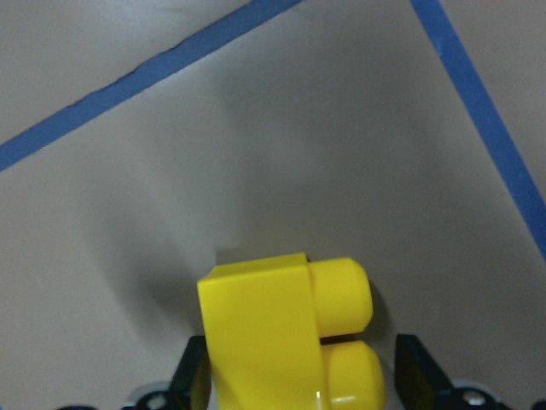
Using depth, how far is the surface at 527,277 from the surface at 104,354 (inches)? About 6.9 inches
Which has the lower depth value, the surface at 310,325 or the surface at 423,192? The surface at 310,325
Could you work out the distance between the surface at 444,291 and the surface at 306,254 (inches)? About 2.2 inches
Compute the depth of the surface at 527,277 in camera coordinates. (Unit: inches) About 6.1 inches
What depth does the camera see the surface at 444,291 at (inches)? About 6.2 inches
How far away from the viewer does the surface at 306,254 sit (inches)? About 6.4 inches
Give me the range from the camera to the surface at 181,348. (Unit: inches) About 6.5 inches
